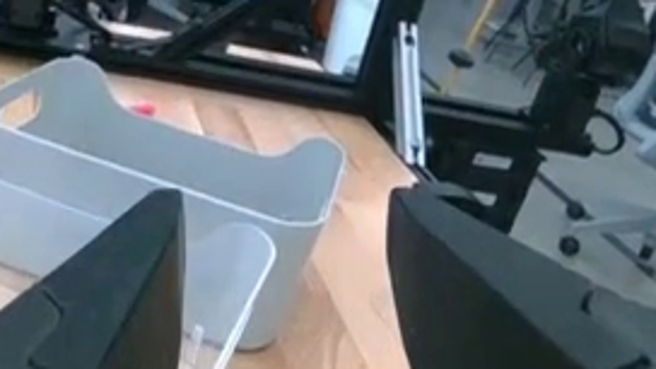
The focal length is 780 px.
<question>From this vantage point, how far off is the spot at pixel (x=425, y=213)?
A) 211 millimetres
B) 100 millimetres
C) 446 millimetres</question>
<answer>B)</answer>
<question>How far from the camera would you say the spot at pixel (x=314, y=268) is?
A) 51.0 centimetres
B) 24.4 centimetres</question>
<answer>A)</answer>
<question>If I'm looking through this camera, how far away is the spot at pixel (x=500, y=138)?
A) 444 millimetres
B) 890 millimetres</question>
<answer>B)</answer>
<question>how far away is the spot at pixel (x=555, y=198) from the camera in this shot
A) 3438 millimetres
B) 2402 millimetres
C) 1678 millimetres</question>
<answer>A)</answer>
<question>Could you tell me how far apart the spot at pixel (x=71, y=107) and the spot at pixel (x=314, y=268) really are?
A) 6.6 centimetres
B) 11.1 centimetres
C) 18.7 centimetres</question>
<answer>C)</answer>
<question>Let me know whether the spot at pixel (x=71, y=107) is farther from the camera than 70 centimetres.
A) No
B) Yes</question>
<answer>A)</answer>
